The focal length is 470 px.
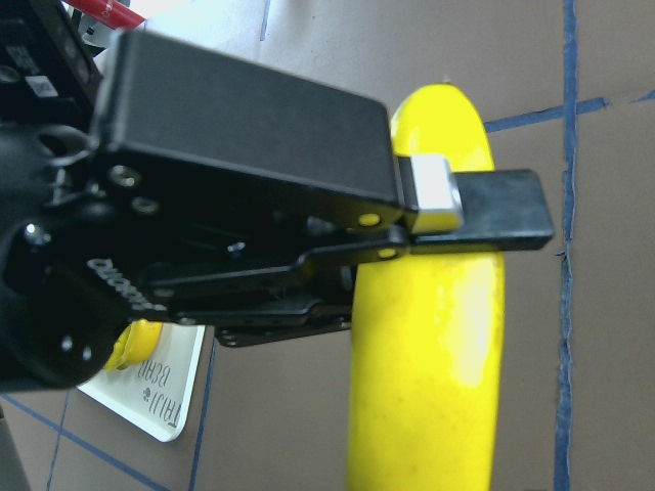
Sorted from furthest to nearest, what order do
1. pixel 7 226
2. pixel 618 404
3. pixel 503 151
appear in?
1. pixel 503 151
2. pixel 618 404
3. pixel 7 226

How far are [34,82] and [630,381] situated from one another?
342 millimetres

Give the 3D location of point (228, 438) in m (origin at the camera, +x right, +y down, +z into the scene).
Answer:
(-0.111, 0.216, 0.525)

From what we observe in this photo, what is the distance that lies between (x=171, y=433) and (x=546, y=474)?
1.454 ft

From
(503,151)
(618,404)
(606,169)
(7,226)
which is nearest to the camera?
(7,226)

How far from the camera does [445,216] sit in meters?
0.115

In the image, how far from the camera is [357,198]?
10.4 centimetres

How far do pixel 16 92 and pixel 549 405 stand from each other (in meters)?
0.340

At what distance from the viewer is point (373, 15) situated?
0.522 meters

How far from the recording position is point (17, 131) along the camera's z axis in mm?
122

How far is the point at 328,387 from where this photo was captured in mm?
450

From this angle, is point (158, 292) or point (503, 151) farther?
point (503, 151)

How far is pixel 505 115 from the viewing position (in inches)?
15.42

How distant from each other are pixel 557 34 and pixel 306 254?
1.181 feet

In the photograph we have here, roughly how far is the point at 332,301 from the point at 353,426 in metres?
0.037

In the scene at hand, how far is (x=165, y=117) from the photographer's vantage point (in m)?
0.092

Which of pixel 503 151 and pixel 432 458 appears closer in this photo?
pixel 432 458

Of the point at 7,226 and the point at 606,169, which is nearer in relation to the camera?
the point at 7,226

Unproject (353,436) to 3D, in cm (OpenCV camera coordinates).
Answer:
(0.7, 5.3, 13.0)

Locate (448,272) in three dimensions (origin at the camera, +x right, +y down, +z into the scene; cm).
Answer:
(3.2, 0.8, 12.5)

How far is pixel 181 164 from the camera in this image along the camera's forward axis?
9.1cm

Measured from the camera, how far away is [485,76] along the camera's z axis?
41.2 cm
